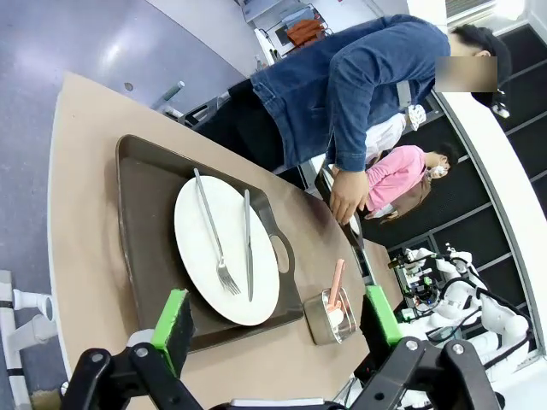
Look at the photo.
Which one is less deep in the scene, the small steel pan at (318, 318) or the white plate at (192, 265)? The white plate.
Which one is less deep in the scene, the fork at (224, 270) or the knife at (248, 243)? The fork.
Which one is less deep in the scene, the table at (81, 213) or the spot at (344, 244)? The table at (81, 213).
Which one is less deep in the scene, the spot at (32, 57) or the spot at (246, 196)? The spot at (246, 196).
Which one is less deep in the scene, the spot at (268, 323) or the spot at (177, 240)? The spot at (177, 240).
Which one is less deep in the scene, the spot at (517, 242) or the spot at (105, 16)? The spot at (105, 16).
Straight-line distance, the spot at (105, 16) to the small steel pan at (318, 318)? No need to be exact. 91 inches.
